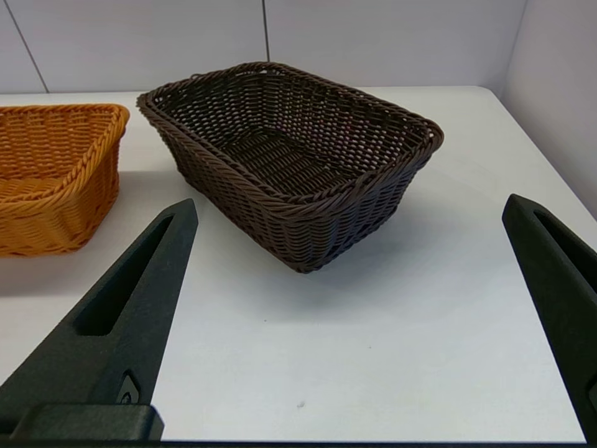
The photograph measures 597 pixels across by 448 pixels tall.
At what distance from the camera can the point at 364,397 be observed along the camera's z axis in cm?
26.8

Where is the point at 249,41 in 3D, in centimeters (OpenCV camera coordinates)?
(-8.2, -30.7, 67.8)

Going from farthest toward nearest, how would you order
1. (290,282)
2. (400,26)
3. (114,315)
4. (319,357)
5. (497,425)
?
(400,26) → (290,282) → (319,357) → (497,425) → (114,315)

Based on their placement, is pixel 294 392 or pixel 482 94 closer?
pixel 294 392

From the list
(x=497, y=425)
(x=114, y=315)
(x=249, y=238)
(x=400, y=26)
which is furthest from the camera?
(x=400, y=26)

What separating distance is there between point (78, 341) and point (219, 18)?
68.8 cm

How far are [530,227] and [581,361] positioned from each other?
0.035 meters

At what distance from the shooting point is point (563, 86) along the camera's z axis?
51.9cm

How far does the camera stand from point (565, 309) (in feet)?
0.291

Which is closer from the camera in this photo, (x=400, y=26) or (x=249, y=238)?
(x=249, y=238)

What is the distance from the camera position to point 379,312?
325 mm

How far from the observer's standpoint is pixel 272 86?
51.9cm

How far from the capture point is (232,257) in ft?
1.264

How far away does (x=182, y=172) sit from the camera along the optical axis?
0.486 meters

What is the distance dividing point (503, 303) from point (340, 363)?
146 mm

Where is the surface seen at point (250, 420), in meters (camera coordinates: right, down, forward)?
(-0.031, 0.129, 0.261)

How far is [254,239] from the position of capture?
0.392 m

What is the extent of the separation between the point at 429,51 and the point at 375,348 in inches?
22.08

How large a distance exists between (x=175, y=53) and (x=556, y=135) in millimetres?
616

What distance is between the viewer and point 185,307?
0.340 m

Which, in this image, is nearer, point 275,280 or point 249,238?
point 275,280

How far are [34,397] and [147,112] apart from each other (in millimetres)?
397

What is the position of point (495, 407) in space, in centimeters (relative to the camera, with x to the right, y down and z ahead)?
(13.0, 12.1, 25.7)
